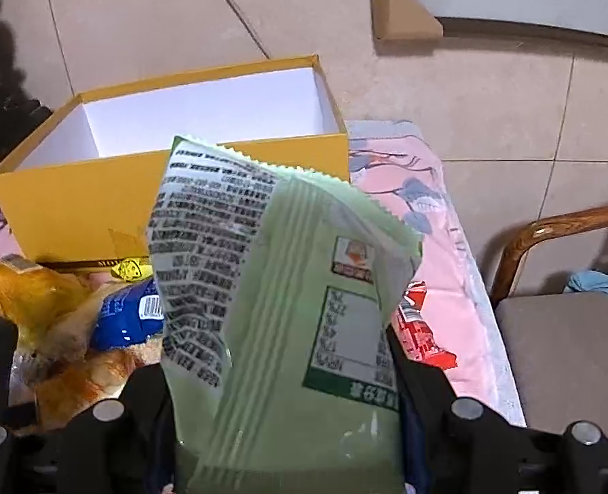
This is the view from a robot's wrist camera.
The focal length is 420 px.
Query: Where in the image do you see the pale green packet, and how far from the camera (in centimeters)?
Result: <287, 324>, 9.0 cm
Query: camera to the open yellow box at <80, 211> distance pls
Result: 32.1 cm
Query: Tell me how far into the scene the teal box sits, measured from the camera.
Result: I can't answer that: there isn't a teal box in the photo.
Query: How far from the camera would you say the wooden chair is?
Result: 48.3 cm
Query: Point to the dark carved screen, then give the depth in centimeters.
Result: This image doesn't seem to have a dark carved screen in it.
